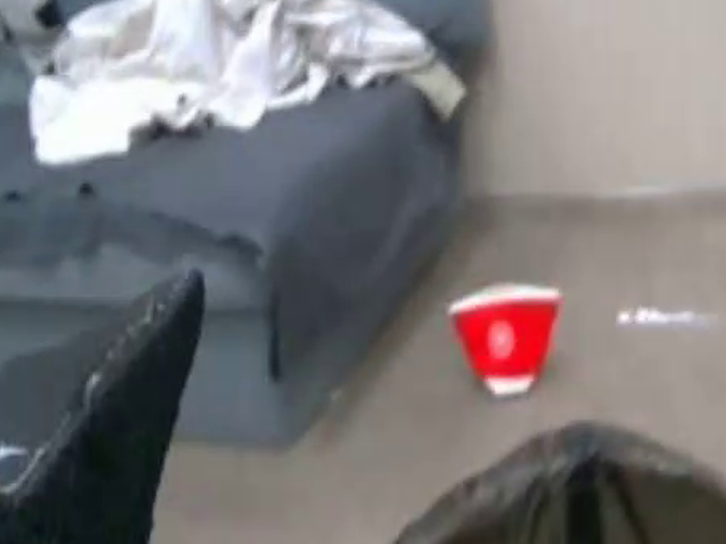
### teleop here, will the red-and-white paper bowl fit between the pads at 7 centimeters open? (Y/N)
N

